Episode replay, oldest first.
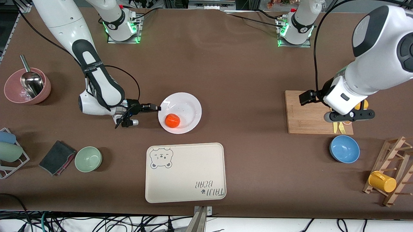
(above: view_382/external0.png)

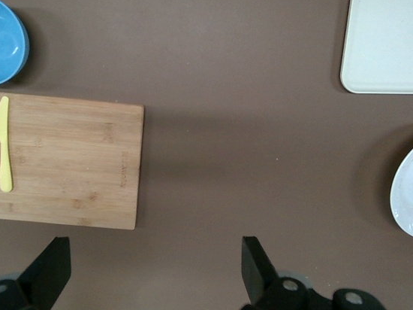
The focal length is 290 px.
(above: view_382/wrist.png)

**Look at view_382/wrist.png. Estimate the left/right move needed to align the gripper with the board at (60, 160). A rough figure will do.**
left: 8in

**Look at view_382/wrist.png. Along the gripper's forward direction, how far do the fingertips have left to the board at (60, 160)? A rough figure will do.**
14in

